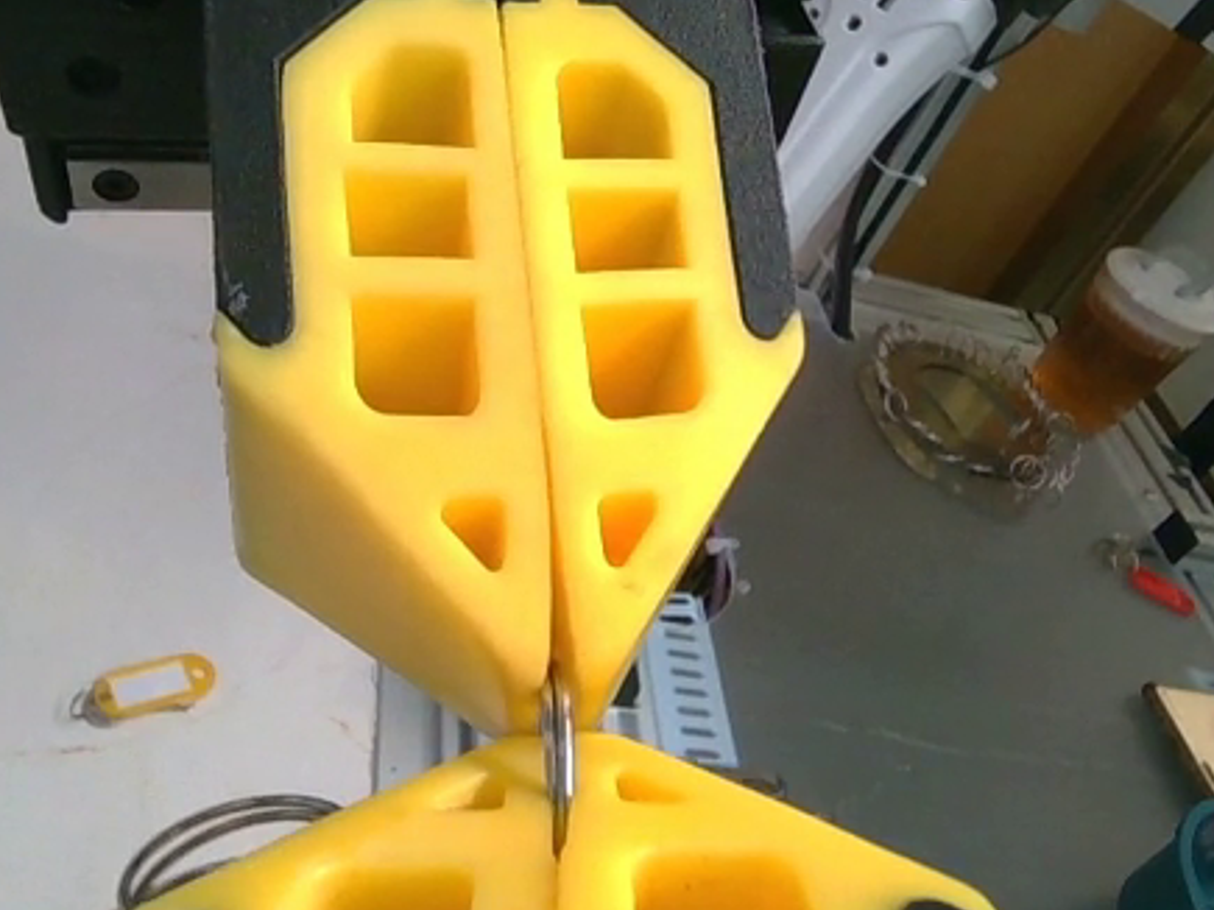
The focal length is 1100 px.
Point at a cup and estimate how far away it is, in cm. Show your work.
Position in the image: (1151, 305)
Endpoints: (1045, 397), (1198, 263)
Size in the image = sqrt((1198 - 1045)**2 + (397 - 263)**2) = 203 px
Physical size ~ 14.0 cm
Depth = focal length * physical size / size in the image = 1100 * 14.0 / 203 = 75.9 cm
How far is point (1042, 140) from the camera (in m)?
1.059
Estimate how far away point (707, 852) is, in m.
0.072
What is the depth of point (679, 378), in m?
0.098
